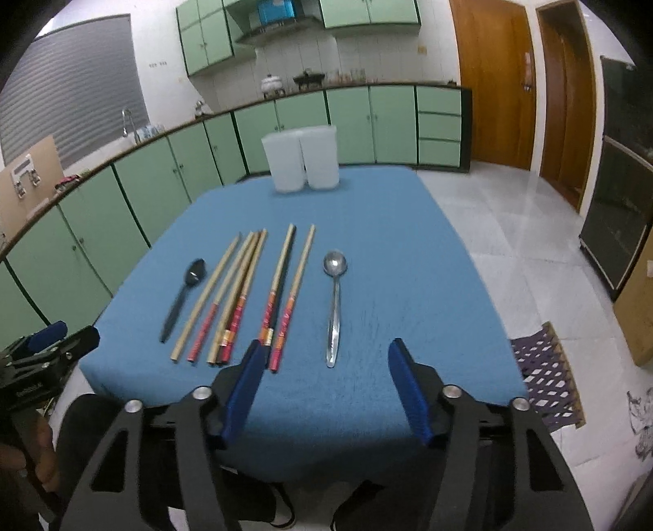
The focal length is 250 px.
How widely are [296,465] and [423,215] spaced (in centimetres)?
37.4

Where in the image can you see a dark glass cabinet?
[620, 196]

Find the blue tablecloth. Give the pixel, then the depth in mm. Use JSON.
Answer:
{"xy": [388, 253], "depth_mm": 311}

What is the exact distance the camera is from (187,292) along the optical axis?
0.31 metres

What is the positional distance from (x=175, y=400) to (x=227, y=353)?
3.02 inches

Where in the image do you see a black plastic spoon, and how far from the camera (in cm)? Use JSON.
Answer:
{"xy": [182, 298], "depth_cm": 29.6}

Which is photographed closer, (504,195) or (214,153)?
(504,195)

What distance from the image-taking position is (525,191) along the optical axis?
1.50m

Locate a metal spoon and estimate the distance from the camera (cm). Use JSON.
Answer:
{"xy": [335, 302], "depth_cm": 25.7}

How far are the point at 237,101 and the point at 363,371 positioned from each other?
3164mm

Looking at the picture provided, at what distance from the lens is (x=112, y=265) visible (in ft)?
3.56

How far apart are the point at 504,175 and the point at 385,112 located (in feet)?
4.16

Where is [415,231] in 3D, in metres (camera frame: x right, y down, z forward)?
(0.128, -0.067, 0.341)

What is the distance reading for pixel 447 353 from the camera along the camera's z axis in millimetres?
197

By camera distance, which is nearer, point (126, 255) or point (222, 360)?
point (222, 360)

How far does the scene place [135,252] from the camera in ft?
4.13

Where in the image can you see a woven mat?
[547,372]

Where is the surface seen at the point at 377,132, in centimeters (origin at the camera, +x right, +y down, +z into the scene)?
(42.1, -120.2, 179.3)

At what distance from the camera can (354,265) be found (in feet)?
0.99

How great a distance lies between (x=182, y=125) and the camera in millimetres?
1408

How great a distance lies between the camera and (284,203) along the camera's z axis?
46.8 centimetres

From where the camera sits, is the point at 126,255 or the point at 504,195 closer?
the point at 126,255
